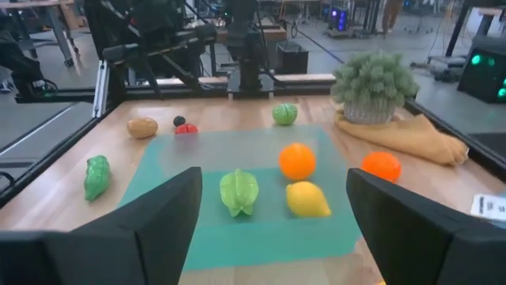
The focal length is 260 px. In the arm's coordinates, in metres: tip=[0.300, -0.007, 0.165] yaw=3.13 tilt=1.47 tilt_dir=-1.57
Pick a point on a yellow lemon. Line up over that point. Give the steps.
Yellow lemon: pixel (306, 201)
Going straight down, the gripper lands: below the image
Error right in the image ≈ 0.047 m
Error up in the image ≈ 0.149 m
Image right, in the arm's axes = (cos(yaw), sin(yaw)) = (cos(3.13), sin(3.13)) = (-1.000, 0.012)
Image up, in the arm's axes = (-sin(yaw), cos(yaw)) = (-0.012, -1.000)
Move = error right × image right + error up × image up = 0.047 × (-1.000, 0.012) + 0.149 × (-0.012, -1.000) = (-0.049, -0.148) m
Target = tip + move = (0.300, -0.007) + (-0.049, -0.148) = (0.251, -0.155) m
Length of the move = √((-0.049)² + (-0.148)²) = 0.156 m
Lined up already (within 0.02 m)? 0.156 ≥ 0.02, so no
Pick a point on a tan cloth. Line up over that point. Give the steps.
Tan cloth: pixel (409, 135)
Going straight down, the gripper lands: below the image
Error right in the image ≈ 0.255 m
Error up in the image ≈ 0.311 m
Image right, in the arm's axes = (cos(yaw), sin(yaw)) = (cos(3.13), sin(3.13)) = (-1.000, 0.012)
Image up, in the arm's axes = (-sin(yaw), cos(yaw)) = (-0.012, -1.000)
Move = error right × image right + error up × image up = 0.255 × (-1.000, 0.012) + 0.311 × (-0.012, -1.000) = (-0.259, -0.308) m
Target = tip + move = (0.300, -0.007) + (-0.259, -0.308) = (0.041, -0.315) m
Length of the move = √((-0.259)² + (-0.308)²) = 0.402 m
Lined up already (within 0.02 m)? 0.402 ≥ 0.02, so no
